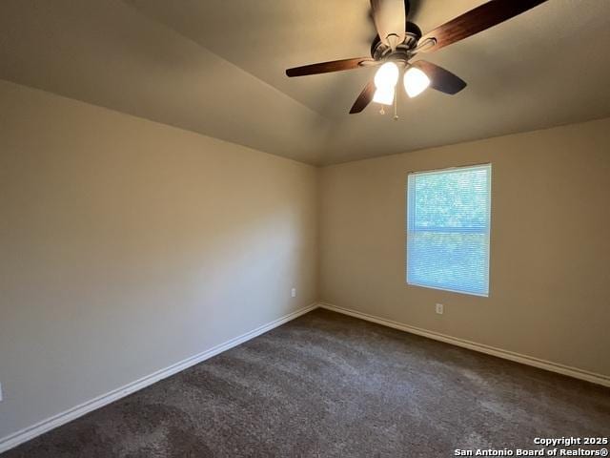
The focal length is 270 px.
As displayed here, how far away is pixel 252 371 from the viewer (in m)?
2.51

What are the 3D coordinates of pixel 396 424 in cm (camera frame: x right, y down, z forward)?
(64, 137, 188)

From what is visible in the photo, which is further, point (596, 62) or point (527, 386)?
point (527, 386)

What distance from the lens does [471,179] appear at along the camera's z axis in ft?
9.70

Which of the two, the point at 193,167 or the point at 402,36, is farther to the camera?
the point at 193,167

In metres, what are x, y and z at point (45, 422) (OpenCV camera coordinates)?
(-1.76, 1.31, 1.82)

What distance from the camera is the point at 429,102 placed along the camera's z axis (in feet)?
7.85

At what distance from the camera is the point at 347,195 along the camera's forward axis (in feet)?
12.9

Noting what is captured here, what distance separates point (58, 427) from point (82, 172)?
1.79 metres

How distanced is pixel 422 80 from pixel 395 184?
2.12 metres

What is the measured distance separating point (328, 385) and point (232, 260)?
5.27ft

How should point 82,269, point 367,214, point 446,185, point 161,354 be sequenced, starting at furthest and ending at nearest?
point 367,214
point 446,185
point 161,354
point 82,269

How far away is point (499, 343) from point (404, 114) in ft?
8.41

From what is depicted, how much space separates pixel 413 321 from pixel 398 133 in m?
2.28

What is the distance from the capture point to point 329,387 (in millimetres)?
2285

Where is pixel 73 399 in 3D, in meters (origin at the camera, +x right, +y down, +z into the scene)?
(-1.68, 1.23, 1.94)

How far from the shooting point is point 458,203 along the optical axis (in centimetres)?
305

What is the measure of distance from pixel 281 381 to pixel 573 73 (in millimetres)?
3216

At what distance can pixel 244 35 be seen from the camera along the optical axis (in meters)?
1.60

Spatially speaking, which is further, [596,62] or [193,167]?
[193,167]

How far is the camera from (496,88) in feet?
6.85

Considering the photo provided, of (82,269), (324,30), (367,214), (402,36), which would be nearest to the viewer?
(402,36)

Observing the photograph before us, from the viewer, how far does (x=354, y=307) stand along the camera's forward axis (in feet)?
12.9
